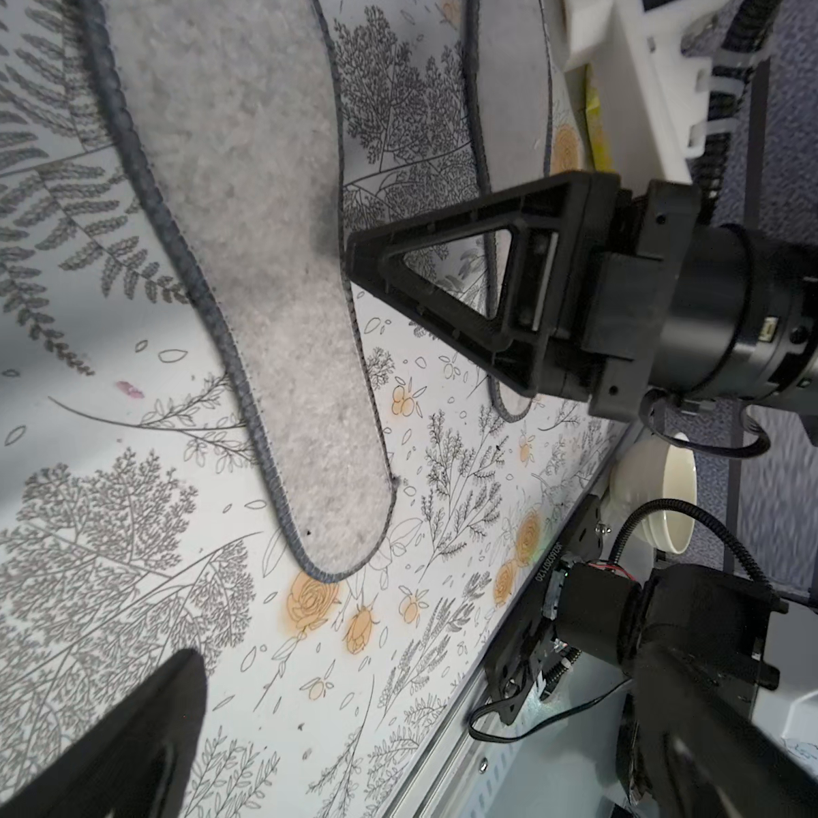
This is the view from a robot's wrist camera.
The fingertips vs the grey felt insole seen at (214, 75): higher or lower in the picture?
Lower.

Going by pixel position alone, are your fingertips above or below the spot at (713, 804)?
Above.

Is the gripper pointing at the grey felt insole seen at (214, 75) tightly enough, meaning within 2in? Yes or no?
No.

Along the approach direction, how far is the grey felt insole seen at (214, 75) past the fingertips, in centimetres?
11.1

